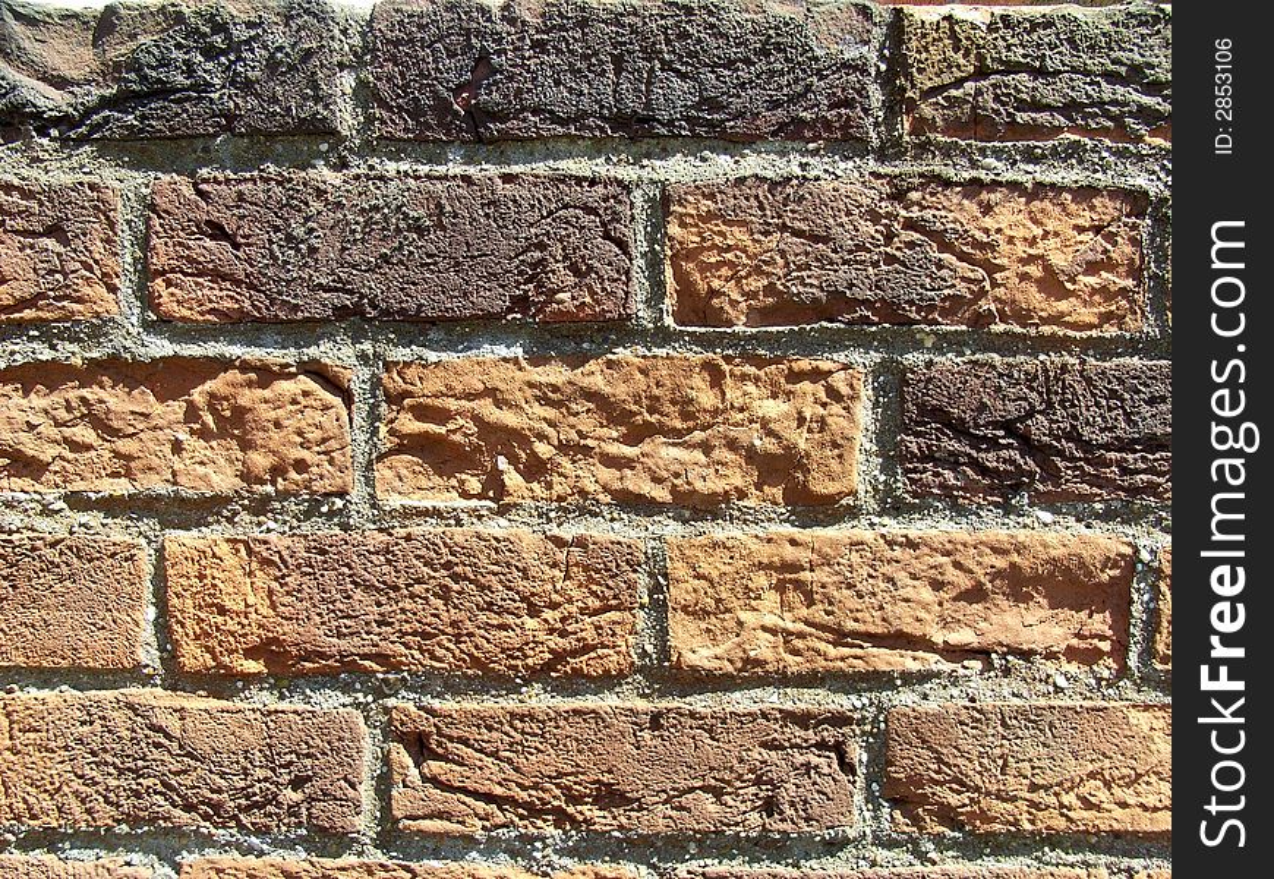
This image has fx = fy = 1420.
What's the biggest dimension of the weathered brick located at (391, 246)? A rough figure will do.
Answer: I'd guess 204 mm.
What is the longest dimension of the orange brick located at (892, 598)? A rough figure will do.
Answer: I'd say 199 mm.
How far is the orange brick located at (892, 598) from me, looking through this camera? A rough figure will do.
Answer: 613 mm or so.
